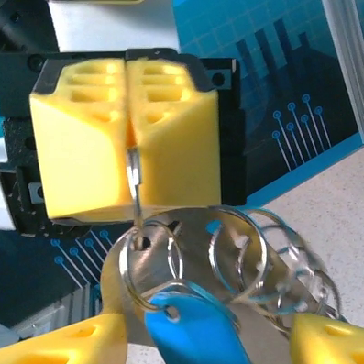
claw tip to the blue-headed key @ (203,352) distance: 9 millimetres
